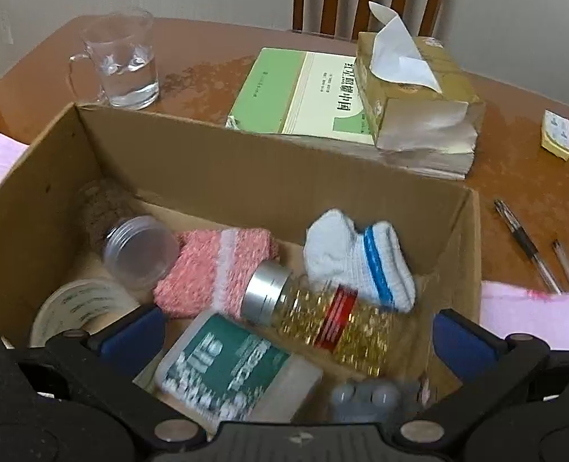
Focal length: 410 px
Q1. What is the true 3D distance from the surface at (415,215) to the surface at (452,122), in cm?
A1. ~13.0 centimetres.

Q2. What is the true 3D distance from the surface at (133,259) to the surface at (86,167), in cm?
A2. ~10.2 centimetres.

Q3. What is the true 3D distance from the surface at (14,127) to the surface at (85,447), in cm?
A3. ~50.8 centimetres.

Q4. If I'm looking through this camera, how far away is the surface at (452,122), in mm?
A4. ~332 millimetres.

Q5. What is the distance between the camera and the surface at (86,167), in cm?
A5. ~30.7 centimetres.

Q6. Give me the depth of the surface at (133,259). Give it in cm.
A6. ~26.3 centimetres.

